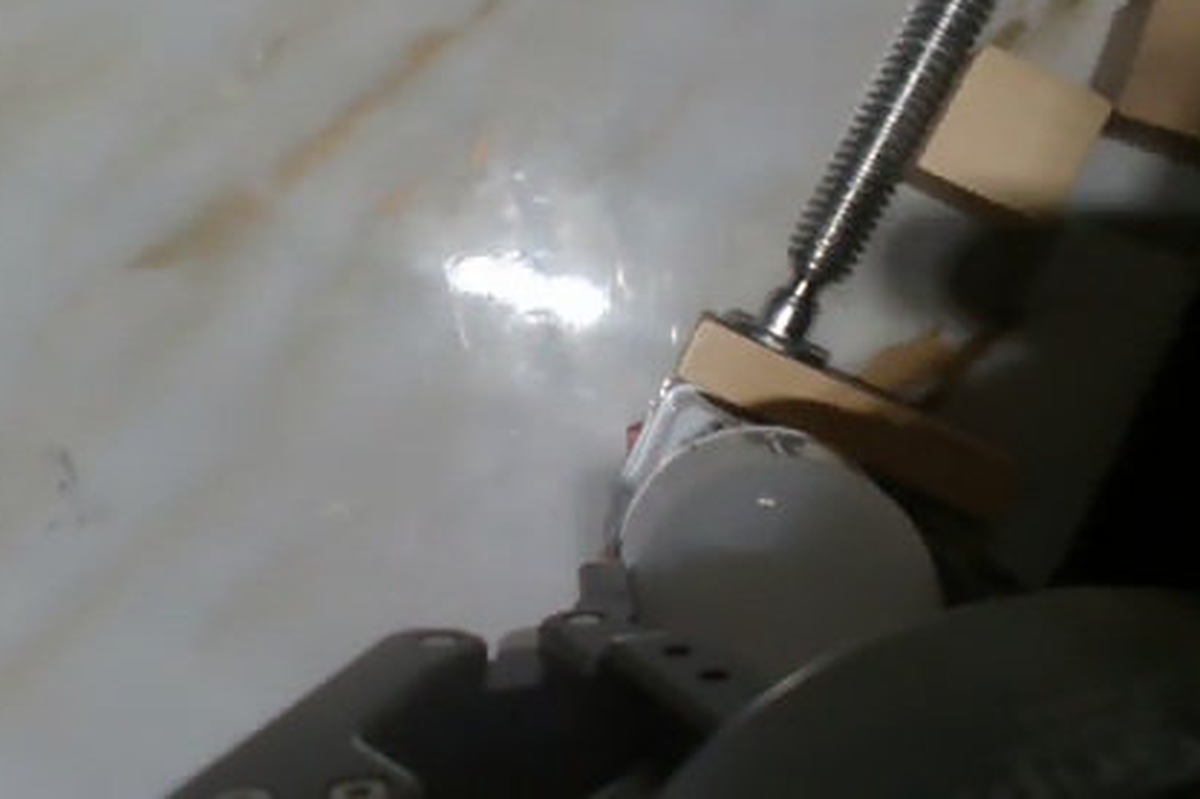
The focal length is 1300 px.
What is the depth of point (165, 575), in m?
0.324
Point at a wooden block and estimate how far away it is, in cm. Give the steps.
Position in the image: (800, 396)
Endpoints: (691, 345), (1010, 493)
Apparent size = √((1010 − 691)² + (493 − 345)²) = 352 px
Actual size ≈ 7.6 cm
Depth = focal length × actual size ÷ apparent size = 1300 × 7.6 ÷ 352 = 28.1 cm
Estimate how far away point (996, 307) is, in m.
0.303
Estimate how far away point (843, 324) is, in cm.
30.6
